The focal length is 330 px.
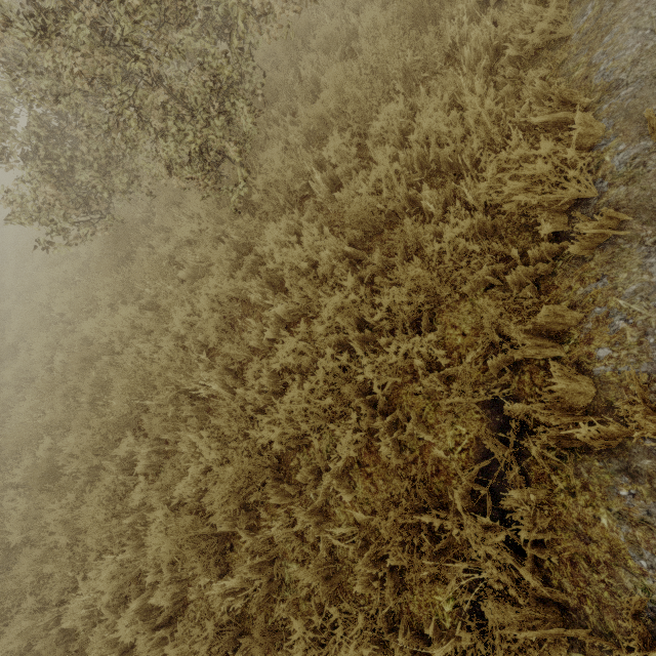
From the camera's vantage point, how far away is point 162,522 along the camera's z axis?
353cm

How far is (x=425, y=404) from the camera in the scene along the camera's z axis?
2938 mm

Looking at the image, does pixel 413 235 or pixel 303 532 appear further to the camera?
pixel 413 235

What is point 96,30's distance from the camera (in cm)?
312

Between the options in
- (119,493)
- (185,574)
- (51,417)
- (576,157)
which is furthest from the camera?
(51,417)

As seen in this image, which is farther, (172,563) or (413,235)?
(172,563)

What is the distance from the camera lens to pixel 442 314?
312cm

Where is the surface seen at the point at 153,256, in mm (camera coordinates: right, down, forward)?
(-2866, -1168, 5379)

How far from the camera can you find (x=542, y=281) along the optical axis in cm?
271

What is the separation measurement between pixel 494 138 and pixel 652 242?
5.15 ft

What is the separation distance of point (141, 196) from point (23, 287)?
5532mm

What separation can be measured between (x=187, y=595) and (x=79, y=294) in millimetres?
5924

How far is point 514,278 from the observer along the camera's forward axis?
268cm

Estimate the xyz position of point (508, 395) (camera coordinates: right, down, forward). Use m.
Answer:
(1.33, 0.49, 2.41)

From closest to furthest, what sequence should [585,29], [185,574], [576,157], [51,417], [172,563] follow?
[576,157]
[585,29]
[185,574]
[172,563]
[51,417]

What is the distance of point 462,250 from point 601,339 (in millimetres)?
1236

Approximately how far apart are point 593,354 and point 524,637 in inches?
68.9

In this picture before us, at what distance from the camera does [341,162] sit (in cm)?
421

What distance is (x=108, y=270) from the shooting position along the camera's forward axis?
609 centimetres

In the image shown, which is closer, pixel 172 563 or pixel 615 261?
pixel 615 261

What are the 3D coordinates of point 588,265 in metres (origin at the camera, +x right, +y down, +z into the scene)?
(1.90, -0.45, 2.39)

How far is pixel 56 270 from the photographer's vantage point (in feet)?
26.0

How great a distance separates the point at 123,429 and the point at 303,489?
328 cm
